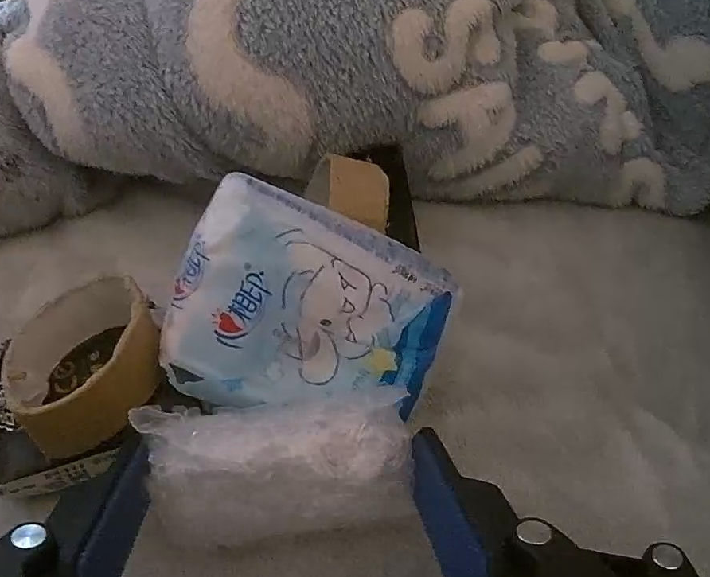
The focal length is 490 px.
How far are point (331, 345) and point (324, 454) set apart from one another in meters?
0.030

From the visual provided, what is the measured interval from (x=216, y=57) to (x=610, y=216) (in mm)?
175

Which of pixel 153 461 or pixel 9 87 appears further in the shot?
pixel 9 87

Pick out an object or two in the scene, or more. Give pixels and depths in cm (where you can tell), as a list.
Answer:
- thick blue-and-white fleece blanket (362, 13): 14.6 cm
- blue-and-white tissue pack (306, 323): 12.1 cm
- black-and-white packet (4, 450): 10.7 cm
- brown cardboard tape core (83, 371)

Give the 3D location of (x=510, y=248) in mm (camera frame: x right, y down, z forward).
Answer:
(61, -16, 185)

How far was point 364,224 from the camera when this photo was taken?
0.127 meters

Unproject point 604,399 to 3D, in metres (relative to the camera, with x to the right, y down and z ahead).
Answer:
(0.083, 0.035, 0.143)

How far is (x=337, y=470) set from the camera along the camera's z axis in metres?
0.103

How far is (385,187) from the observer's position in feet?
0.482

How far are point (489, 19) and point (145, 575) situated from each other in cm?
21.3

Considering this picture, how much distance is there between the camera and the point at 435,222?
0.192m

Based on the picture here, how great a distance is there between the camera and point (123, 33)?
0.148m

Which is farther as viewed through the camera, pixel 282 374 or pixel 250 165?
pixel 250 165

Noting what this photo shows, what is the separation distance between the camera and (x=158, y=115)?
15.4 centimetres

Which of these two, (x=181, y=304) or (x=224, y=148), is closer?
(x=181, y=304)

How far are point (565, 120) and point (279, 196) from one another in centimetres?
12.7

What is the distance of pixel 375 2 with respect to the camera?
14.6 centimetres

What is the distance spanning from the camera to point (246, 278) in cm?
11.7
